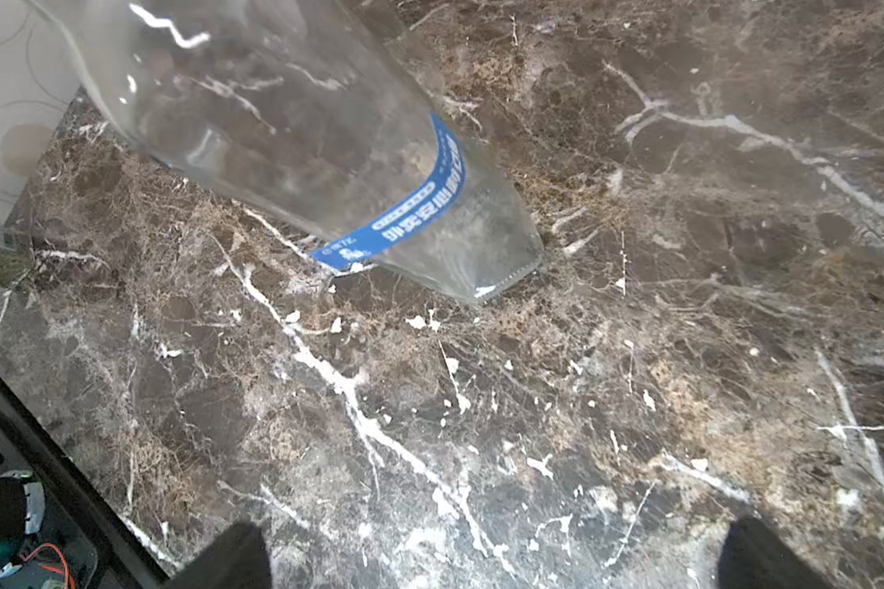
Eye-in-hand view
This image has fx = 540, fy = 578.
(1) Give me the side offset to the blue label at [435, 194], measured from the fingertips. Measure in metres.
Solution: left 0.022m
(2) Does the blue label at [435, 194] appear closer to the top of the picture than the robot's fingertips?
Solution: yes
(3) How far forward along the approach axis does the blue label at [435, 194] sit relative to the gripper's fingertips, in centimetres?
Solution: 11.1cm
